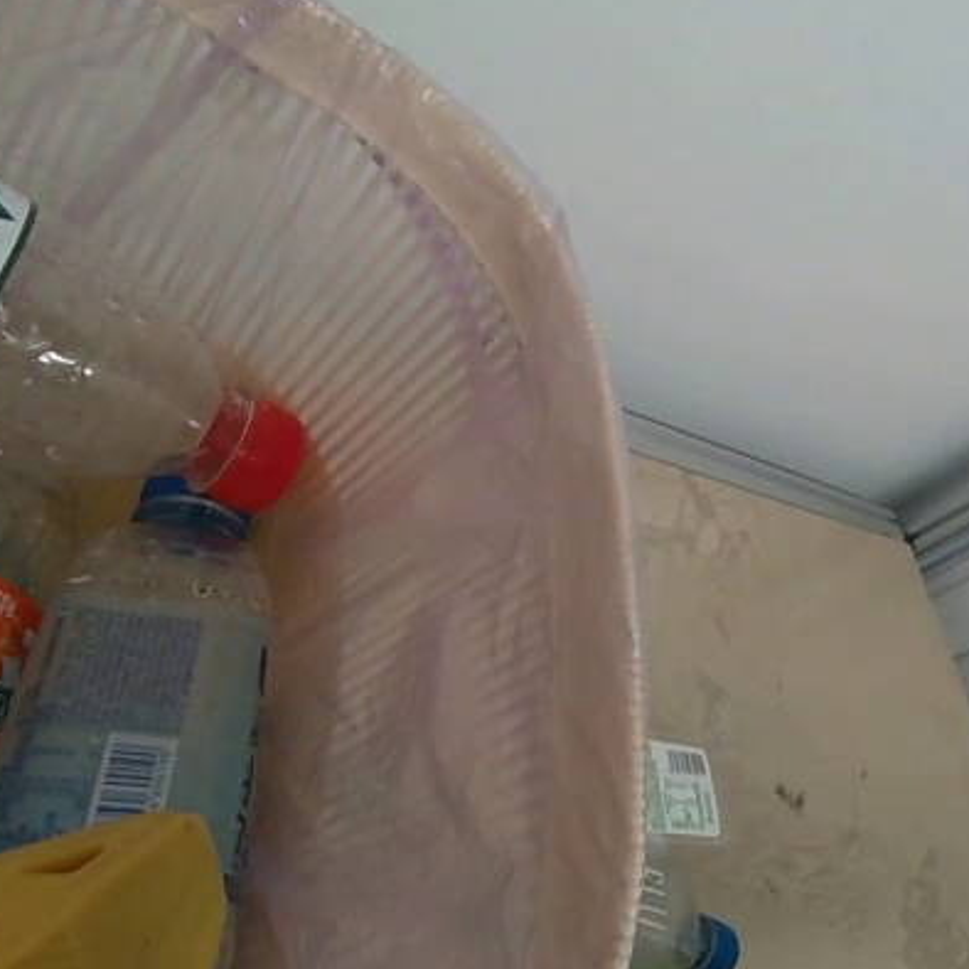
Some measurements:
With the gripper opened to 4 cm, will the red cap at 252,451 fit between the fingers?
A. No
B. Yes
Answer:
B
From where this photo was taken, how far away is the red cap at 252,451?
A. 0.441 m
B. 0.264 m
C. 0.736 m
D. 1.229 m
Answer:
B
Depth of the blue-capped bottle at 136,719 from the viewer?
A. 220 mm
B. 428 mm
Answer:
A
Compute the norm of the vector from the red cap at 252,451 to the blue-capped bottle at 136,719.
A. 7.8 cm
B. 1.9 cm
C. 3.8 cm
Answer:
A
